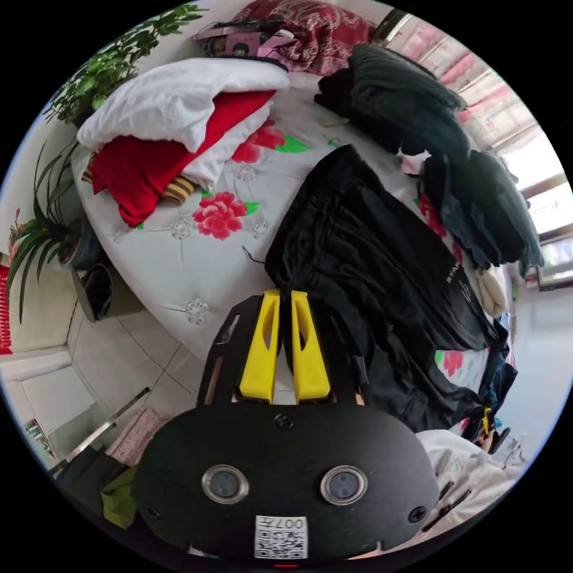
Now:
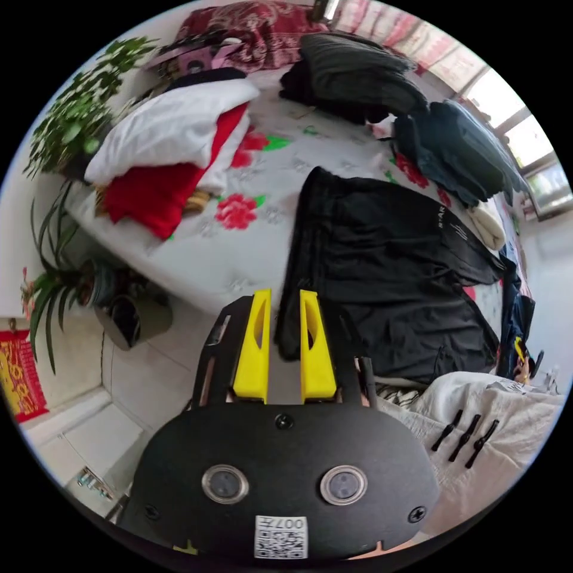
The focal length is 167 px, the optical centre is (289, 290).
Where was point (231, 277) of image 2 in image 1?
[190, 294]
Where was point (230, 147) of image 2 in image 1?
[235, 136]
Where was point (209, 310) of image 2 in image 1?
[163, 321]
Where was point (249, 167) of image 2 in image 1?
[252, 165]
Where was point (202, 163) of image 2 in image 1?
[190, 145]
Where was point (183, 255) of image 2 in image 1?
[147, 252]
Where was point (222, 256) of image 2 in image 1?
[187, 266]
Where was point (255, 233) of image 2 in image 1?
[233, 246]
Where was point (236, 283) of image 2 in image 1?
[196, 302]
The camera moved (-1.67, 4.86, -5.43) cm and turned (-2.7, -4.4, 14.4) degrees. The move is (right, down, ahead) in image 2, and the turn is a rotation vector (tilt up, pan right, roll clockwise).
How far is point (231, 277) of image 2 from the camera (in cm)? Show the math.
In image 1: (190, 294)
Lens distortion: too large to triangulate
Depth by eye: about 27.0 cm
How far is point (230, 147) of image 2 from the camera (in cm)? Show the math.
In image 1: (235, 136)
Lens distortion: too large to triangulate
Depth by eye: about 25.6 cm
